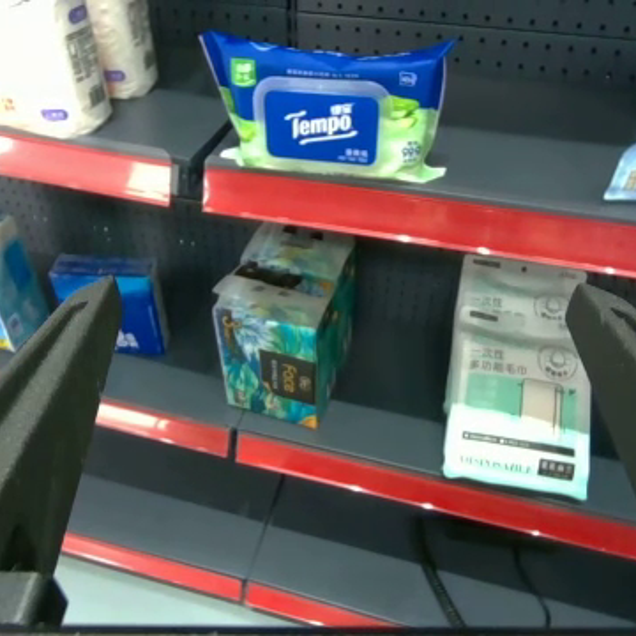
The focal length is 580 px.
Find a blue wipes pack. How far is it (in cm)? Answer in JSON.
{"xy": [331, 112], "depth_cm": 47.2}
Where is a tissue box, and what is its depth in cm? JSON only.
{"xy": [76, 271], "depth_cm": 77.1}
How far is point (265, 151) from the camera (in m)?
0.506
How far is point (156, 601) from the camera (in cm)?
102.5
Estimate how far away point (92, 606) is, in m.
1.021
